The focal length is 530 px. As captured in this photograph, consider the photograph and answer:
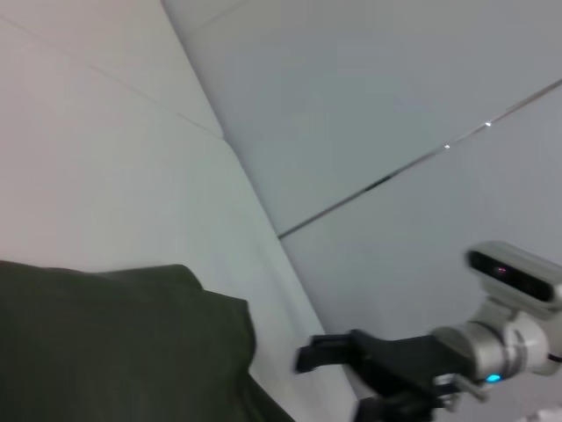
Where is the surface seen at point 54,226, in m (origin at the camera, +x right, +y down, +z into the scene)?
(-0.140, 0.008, 0.344)

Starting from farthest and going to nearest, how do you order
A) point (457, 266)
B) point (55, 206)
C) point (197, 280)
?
point (457, 266), point (197, 280), point (55, 206)

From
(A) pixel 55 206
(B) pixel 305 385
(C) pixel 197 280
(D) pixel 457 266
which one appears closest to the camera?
(A) pixel 55 206

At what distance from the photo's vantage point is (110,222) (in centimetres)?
40.8

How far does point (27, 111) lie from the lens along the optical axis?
0.385 m

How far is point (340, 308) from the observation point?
0.809m

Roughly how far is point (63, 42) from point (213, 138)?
321mm

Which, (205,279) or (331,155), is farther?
(331,155)

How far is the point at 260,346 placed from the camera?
0.550m

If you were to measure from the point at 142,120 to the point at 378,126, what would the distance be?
14.70 inches

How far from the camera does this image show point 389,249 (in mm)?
789

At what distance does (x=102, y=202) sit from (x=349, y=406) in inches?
18.91

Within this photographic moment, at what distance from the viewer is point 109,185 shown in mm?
437

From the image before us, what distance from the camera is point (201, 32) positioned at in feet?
2.973

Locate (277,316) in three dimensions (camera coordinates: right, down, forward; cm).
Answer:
(0.4, 12.4, 65.3)

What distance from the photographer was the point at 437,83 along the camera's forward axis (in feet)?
2.548

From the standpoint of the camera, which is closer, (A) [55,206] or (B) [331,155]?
(A) [55,206]

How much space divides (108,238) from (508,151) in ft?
1.883

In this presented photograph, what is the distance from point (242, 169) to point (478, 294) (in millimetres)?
399

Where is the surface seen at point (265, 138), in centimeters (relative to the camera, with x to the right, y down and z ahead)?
(-1.5, -12.3, 86.1)

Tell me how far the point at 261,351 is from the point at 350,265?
29.5 cm

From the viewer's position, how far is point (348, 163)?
815 millimetres

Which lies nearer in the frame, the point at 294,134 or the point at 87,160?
the point at 87,160
